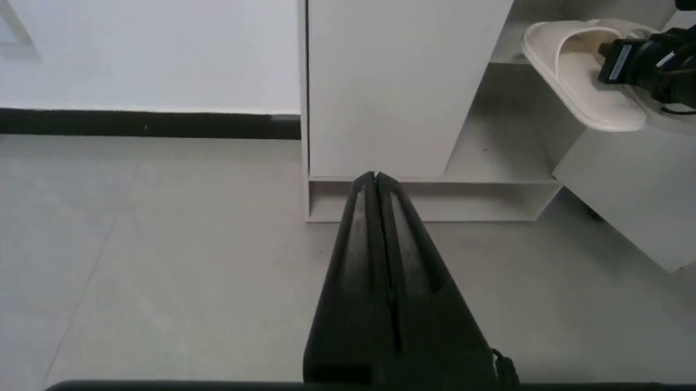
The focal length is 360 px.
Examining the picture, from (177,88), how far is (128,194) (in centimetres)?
20.7

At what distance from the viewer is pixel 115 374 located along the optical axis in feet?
1.477

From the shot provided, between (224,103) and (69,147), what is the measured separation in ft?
1.015

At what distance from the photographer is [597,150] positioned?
0.479m

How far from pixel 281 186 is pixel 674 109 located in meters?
0.531

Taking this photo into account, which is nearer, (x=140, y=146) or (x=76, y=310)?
(x=76, y=310)

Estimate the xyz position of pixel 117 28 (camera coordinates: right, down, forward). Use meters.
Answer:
(-0.358, -0.270, 0.549)

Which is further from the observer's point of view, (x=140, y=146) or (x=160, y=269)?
(x=140, y=146)

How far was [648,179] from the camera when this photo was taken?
0.433 metres

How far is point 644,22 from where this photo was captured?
1.346ft

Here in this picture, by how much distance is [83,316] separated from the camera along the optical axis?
0.486 meters

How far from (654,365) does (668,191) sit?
27.6 centimetres

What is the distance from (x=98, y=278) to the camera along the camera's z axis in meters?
0.521

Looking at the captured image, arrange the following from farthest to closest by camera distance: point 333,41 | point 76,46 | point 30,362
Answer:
point 76,46
point 30,362
point 333,41

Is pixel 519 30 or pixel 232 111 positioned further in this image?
pixel 232 111

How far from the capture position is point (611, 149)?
461 millimetres

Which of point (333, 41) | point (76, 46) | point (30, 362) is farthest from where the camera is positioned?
point (76, 46)

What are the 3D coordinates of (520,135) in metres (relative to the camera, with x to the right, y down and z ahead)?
(0.302, -0.112, 0.602)

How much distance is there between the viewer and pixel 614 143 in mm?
457

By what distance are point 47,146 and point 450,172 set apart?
2.422 ft

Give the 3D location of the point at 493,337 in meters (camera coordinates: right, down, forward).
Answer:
(0.218, 0.203, 0.514)

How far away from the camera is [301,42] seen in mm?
357

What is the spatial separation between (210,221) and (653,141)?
633 mm
